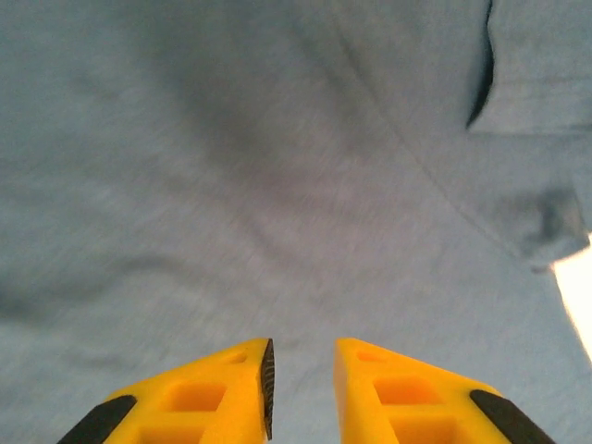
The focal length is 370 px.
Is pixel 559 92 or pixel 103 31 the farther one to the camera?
pixel 559 92

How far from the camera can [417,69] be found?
5.12 inches

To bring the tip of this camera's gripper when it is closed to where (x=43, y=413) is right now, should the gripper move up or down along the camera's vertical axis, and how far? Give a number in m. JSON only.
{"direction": "down", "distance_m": 0.033}

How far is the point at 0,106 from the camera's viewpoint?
0.092 meters

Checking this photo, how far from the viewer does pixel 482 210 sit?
0.168 m

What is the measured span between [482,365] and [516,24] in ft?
0.606

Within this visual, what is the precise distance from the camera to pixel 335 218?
141mm

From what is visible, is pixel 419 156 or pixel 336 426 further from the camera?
pixel 336 426

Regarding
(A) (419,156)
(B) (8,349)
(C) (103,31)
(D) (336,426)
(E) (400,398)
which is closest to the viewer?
(E) (400,398)

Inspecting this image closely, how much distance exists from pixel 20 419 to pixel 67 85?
0.115 metres

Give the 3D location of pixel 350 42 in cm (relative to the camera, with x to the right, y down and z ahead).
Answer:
(1.7, -5.8, 11.8)

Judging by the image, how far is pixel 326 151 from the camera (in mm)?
129

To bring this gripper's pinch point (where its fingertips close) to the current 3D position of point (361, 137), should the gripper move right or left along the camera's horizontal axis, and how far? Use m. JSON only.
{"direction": "right", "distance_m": 0.022}

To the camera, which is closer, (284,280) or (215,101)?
(215,101)

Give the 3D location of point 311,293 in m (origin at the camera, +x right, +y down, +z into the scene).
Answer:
(0.006, 0.030, 0.151)

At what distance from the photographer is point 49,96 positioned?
0.095 m

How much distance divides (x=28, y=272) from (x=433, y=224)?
152 mm

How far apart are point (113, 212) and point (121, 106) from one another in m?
0.032

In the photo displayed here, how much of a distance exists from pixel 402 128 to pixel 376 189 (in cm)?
2.5

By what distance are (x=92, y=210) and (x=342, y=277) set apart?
97 millimetres

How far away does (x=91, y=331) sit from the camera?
0.403 feet

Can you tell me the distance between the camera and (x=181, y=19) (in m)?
0.099

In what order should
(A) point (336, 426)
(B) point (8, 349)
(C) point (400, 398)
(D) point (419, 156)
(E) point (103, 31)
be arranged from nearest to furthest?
(C) point (400, 398), (E) point (103, 31), (B) point (8, 349), (D) point (419, 156), (A) point (336, 426)

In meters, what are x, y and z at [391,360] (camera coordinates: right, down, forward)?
(0.020, 0.029, 0.076)

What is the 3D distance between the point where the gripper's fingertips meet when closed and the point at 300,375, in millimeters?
81

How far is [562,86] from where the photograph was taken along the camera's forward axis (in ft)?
0.516

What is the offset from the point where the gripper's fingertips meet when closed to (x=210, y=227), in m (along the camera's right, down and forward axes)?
(-0.031, -0.033, 0.031)
